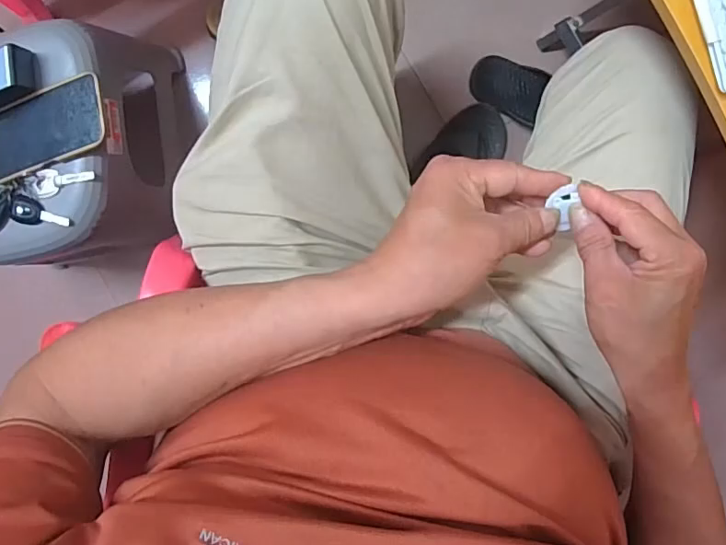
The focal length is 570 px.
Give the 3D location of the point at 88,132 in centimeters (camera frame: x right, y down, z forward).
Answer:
(-28.6, -12.9, 51.8)

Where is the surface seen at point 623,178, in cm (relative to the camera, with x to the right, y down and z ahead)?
(21.7, -7.6, 43.3)

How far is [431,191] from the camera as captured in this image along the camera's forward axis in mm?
313

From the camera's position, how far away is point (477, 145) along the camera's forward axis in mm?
815

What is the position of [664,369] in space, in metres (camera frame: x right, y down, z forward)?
(0.175, 0.063, 0.298)

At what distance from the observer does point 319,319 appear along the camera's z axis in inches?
11.99

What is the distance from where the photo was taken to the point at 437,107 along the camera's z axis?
832 mm

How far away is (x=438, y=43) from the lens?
0.825 m

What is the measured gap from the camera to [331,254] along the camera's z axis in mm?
400

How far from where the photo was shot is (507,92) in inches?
32.35

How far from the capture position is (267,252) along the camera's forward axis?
383mm

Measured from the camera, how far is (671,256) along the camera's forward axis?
0.280 meters
